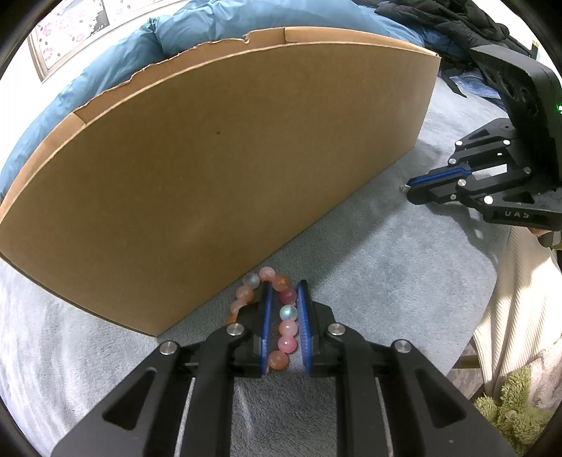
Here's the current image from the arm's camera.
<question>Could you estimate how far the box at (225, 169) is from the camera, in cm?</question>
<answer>Around 6.5cm</answer>
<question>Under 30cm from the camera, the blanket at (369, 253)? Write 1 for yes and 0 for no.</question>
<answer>1</answer>
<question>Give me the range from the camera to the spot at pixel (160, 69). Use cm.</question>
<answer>Around 15.6cm</answer>
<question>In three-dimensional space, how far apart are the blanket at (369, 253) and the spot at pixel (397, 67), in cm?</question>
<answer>Around 11.3cm</answer>
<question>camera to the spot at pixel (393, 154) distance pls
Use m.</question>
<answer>Around 0.158m</answer>
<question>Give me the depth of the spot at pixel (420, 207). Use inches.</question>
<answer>Around 5.7in</answer>
